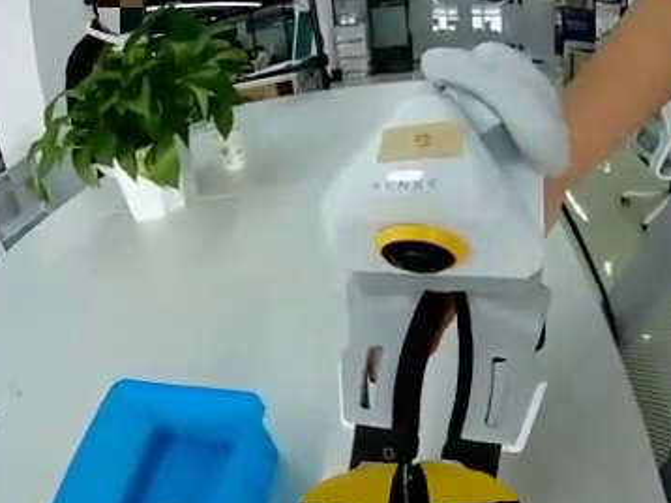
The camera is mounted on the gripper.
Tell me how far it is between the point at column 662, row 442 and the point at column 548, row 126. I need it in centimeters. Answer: roughly 24.2 cm
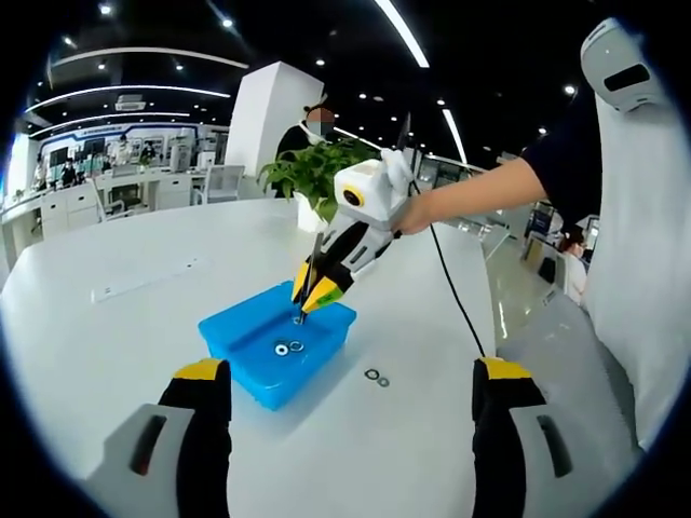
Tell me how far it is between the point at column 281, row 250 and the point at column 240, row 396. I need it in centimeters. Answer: roughly 42.6 cm
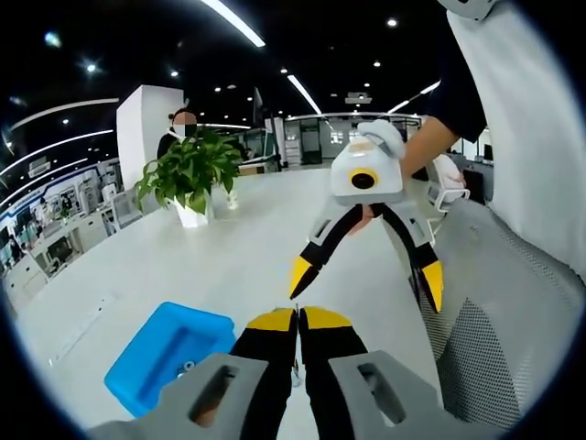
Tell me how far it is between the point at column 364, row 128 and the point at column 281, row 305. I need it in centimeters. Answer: roughly 26.0 cm
